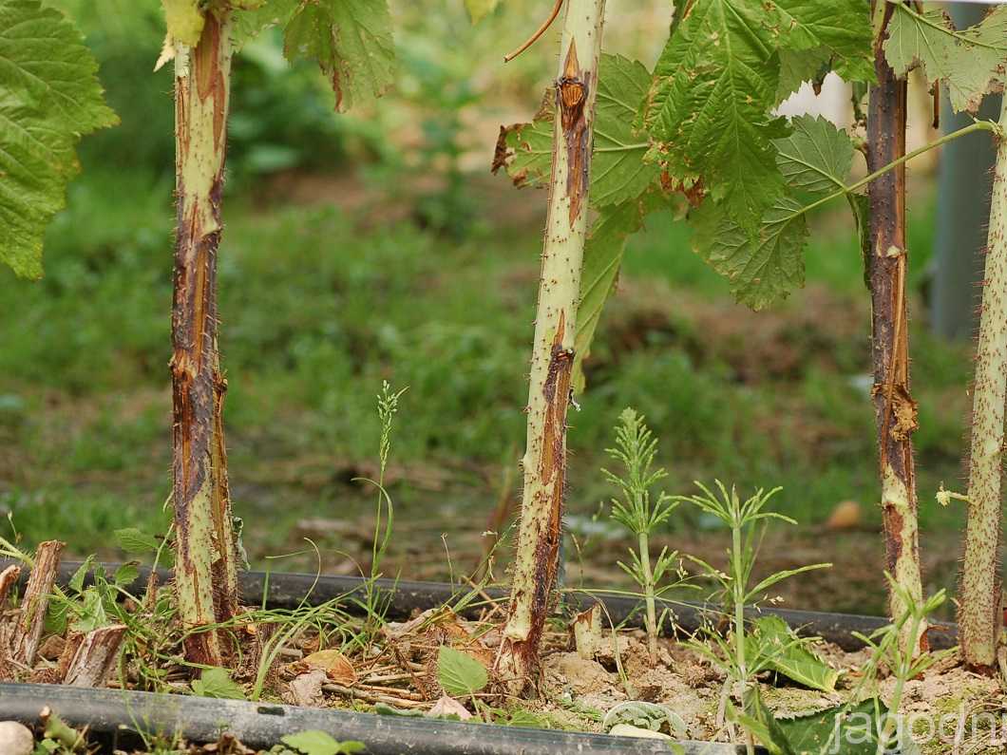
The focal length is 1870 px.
Operator: distance from camera to the brown lesion on cane at (552, 473)? I need it in centimetres.
Robot: 100.7 cm
Operator: Let me check the distance from the prickly stem at (201, 342) to the green weed sprout at (643, 512). I need it in centimetres.
Robot: 25.9 cm
Operator: So how far away from us is the prickly stem at (201, 342) in this picture? I need it in centimetres.
Robot: 99.5 cm
Operator: i need the depth for the green raspberry leaf at (606, 267)
I need it in centimetres.
Robot: 112.4 cm
Operator: i need the depth for the green weed sprout at (643, 512)
I need it in centimetres.
Robot: 104.7 cm
Operator: What depth would a depth sensor at the camera report for the surface at (835, 28)? I need it in centimetres.
Robot: 98.0 cm
Operator: Is the surface at (377, 58) less than 50 cm out from the lens?
Robot: No
Operator: Tell me the distance between the green raspberry leaf at (606, 267) and the brown lesion on cane at (552, 473). I need it in centimetres.
Robot: 16.9 cm
